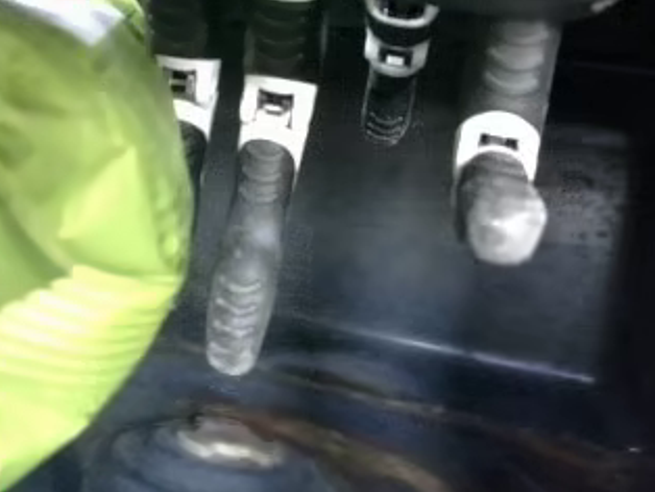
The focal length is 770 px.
Which has the larger depth value, the surface at (x=484, y=451) or the surface at (x=297, y=342)? The surface at (x=297, y=342)
What's the depth to the surface at (x=560, y=284) (cm)? 40.4 cm
What's the depth to the surface at (x=322, y=247) (cm)? 44.8 cm
how far is the surface at (x=361, y=240) from the surface at (x=403, y=363) in real life
Report lengths in cm. 7.4 cm
How far is it from the surface at (x=560, y=284) over to the surface at (x=297, y=342) (cm)? 15.2 cm
Could you check if the surface at (x=635, y=303) is closer to the camera than 20 cm? No
